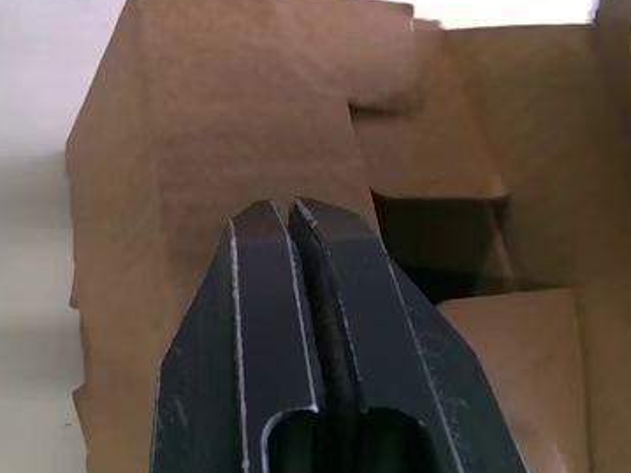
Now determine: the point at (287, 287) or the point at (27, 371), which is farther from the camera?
The point at (27, 371)

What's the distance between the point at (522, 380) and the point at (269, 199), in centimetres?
4.6 cm

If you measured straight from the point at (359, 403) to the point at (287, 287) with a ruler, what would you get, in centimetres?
1.5 cm

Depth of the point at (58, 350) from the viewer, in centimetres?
13.8 cm

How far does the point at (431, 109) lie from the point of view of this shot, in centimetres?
12.7 cm

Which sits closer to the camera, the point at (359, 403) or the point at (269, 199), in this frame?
The point at (359, 403)

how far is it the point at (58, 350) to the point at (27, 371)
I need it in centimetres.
0.8 cm

